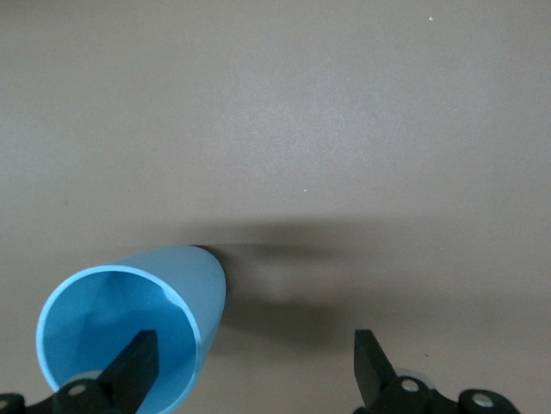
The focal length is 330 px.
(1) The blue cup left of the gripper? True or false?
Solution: true
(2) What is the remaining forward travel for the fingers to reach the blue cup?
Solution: Roughly 1.8 inches ahead of the tips.
